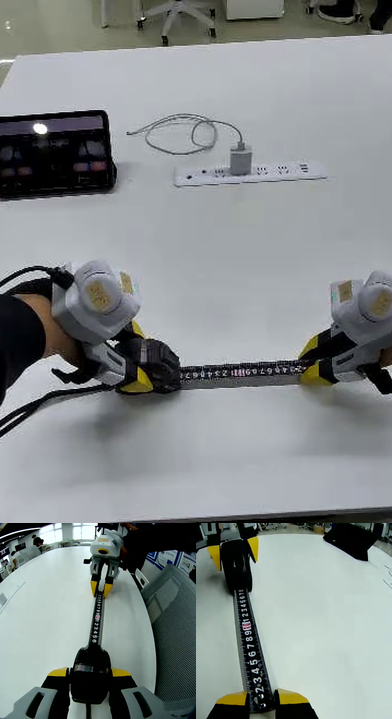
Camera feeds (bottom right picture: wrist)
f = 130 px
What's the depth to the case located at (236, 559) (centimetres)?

17.5 centimetres

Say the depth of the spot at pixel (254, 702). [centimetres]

9.9 centimetres

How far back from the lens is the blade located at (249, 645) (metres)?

0.142 metres

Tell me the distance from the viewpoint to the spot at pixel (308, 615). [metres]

0.200 metres

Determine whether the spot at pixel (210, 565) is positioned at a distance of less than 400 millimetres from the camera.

yes

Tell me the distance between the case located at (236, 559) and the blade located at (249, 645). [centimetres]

13.1 centimetres

